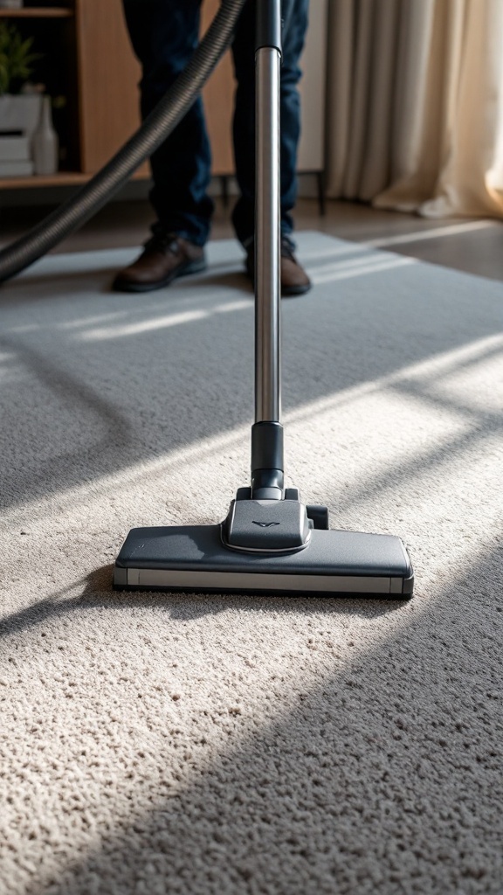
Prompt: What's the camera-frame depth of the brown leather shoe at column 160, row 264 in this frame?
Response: 2.711 metres.

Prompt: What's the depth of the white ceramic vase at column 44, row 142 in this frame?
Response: 3.360 metres.

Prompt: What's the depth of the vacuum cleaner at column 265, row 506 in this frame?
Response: 1.688 metres.

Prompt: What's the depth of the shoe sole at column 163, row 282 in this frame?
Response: 2.715 metres.

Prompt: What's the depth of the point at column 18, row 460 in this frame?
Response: 1.952 metres.

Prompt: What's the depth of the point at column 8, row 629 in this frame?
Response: 1.645 metres.

